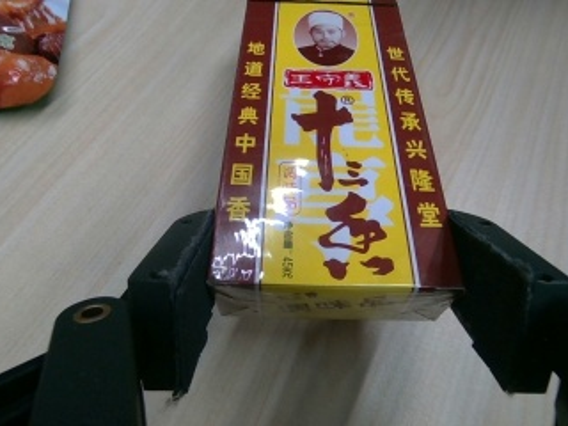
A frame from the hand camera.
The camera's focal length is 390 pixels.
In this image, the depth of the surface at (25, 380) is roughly 6 centimeters.
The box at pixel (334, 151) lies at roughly 9 centimeters from the camera.
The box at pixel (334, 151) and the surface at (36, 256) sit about 11 centimeters from each other.
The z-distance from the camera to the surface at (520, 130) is 17 centimeters.
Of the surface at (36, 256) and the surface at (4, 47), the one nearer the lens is the surface at (36, 256).
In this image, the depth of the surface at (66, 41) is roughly 17 centimeters.
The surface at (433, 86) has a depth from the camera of 18 centimeters.
